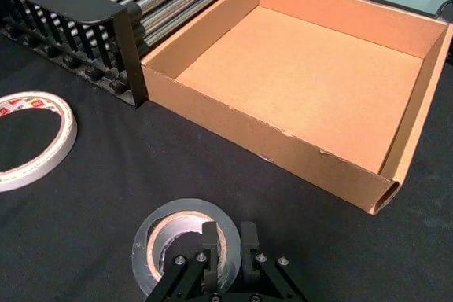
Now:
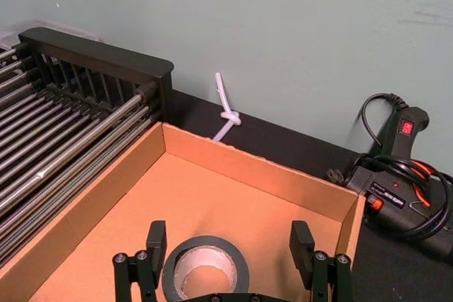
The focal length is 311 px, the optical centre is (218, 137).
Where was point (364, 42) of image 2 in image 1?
out of view
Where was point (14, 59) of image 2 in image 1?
out of view
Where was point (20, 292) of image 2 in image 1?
[165, 74]
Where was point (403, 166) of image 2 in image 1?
out of view
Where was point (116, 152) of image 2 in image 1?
out of view
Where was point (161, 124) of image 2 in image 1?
out of view
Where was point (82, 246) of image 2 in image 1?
[201, 59]
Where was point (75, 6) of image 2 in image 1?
out of view
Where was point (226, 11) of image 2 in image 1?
out of view
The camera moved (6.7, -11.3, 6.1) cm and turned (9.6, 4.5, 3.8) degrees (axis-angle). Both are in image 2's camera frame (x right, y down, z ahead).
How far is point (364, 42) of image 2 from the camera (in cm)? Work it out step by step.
In image 1: out of view, so can't triangulate
Estimated depth ≈ 27.9 cm
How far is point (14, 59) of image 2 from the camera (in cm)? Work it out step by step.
In image 1: out of view, so can't triangulate
Estimated depth ≈ 36.6 cm
